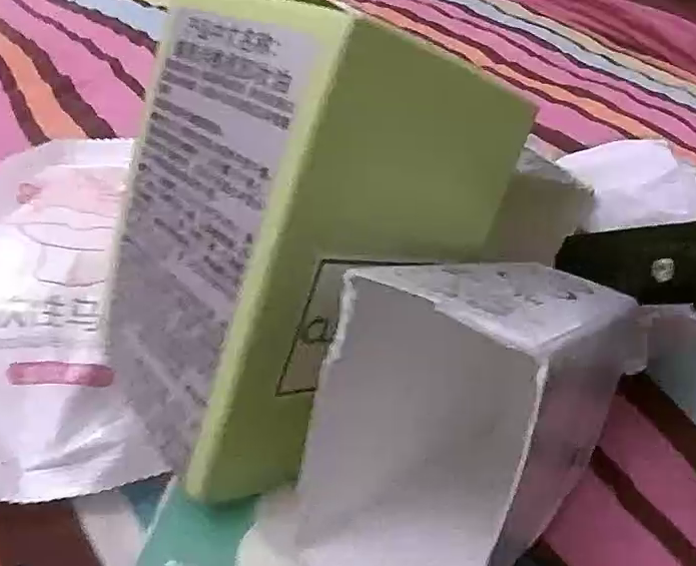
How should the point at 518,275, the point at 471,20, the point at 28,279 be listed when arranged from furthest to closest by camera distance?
the point at 471,20 > the point at 28,279 > the point at 518,275

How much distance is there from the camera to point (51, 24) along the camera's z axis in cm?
45.1

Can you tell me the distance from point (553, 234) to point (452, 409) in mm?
73

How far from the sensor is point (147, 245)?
10.9 cm

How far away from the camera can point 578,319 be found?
8.8cm

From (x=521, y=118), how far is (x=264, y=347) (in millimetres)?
61

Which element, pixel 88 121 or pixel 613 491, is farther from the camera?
pixel 88 121

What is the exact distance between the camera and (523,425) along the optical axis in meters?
0.07

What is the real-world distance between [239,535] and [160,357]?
0.04 metres

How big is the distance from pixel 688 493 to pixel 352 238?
11.8 cm

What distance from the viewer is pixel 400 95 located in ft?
0.29

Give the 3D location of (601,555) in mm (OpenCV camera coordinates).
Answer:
(62, 60, 126)

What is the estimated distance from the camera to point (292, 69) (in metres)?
0.08

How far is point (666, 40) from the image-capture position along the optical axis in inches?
17.23

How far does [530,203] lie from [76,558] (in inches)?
4.95

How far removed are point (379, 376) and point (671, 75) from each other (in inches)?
17.65

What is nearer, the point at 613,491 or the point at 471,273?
the point at 471,273

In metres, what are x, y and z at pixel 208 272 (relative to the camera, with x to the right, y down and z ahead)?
(-0.022, -0.002, 0.096)

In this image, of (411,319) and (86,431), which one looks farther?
(86,431)

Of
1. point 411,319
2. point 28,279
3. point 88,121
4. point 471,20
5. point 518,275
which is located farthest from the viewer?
point 471,20

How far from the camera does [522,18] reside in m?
0.48

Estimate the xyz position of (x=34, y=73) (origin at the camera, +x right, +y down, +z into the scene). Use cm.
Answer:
(-19.5, -14.6, 34.9)

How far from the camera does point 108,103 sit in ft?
0.98
